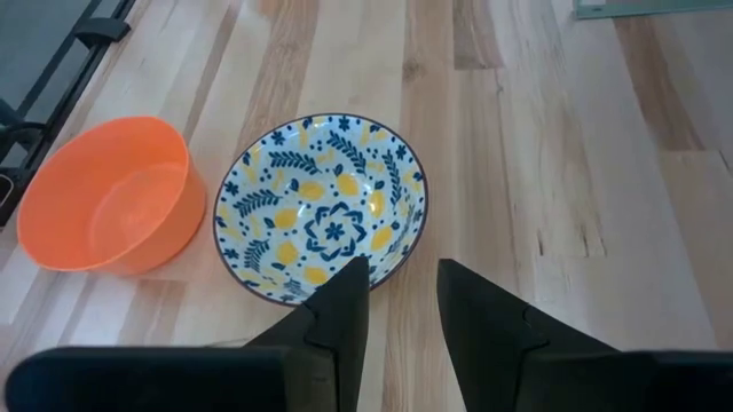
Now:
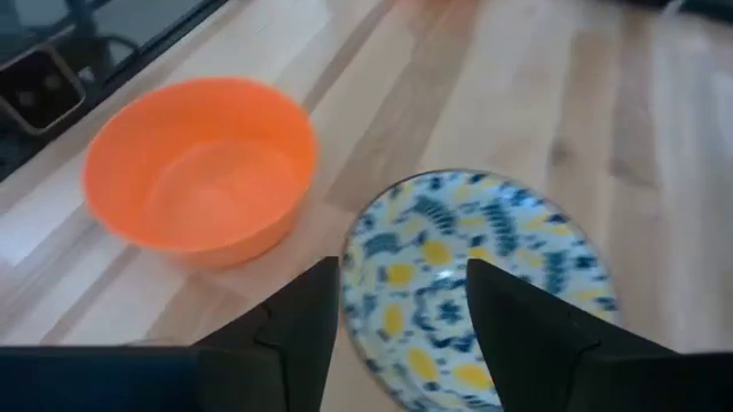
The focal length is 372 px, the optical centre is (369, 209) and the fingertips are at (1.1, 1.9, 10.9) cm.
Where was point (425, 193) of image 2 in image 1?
[276, 149]
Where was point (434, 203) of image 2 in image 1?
[288, 153]
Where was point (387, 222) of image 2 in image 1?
[251, 183]
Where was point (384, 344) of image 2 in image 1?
[281, 271]
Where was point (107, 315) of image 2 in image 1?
[86, 335]
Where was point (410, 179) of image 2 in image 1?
[255, 143]
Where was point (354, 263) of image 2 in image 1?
[228, 221]
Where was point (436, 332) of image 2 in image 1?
[326, 249]
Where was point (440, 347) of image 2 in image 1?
[330, 259]
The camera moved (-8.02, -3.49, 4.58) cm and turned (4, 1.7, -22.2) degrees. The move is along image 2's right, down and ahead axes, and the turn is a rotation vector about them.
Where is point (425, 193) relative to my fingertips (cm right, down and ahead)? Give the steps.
In image 1: (276, 149)
Lens distortion: small
Corrected for the turn = (276, 149) rotated by (-4, -1.7, 22.2) degrees = (290, 142)
Disparity in x = 290 - 425 = -135 px
Pixels from centre = 290 - 369 = -79 px
Depth = (focal length * move right - pixels from centre * move ahead) / disparity = (372 * (-8.02) - (-79) * 4.58) / (-135) = (-2983.44 - (-361.82)) / (-135) = -2621.62 / (-135) = 19.4 cm
Right of the camera = (x - centre x) * depth / focal length = (425 - 369) * 19.4 / 372 = 2.9 cm
Down from the camera = (y - centre y) * depth / focal length = (193 - 209) * 19.4 / 372 = -0.8 cm
Offset = (right, down, depth) - fingertips = (2.9, -0.8, 19.4) - (1.1, 1.9, 10.9) = (1.8, -2.7, 8.5) cm
Between the fingers? no
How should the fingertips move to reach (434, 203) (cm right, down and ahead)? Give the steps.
In image 1: (288, 153)
Lens distortion: small
Corrected for the turn = (288, 153) rotated by (-4, -1.7, 22.2) degrees = (300, 150)
Disparity in x = 300 - 434 = -134 px
Pixels from centre = 300 - 369 = -69 px
Depth = (focal length * move right - pixels from centre * move ahead) / disparity = (372 * (-8.02) - (-69) * 4.58) / (-134) = (-2983.44 - (-316.02)) / (-134) = -2667.42 / (-134) = 19.9 cm
Right of the camera = (x - centre x) * depth / focal length = (434 - 369) * 19.9 / 372 = 3.5 cm
Down from the camera = (y - centre y) * depth / focal length = (203 - 209) * 19.9 / 372 = -0.3 cm
Offset = (right, down, depth) - fingertips = (3.5, -0.3, 19.9) - (1.1, 1.9, 10.9) = (2.4, -2.2, 9.0) cm
Between the fingers? no
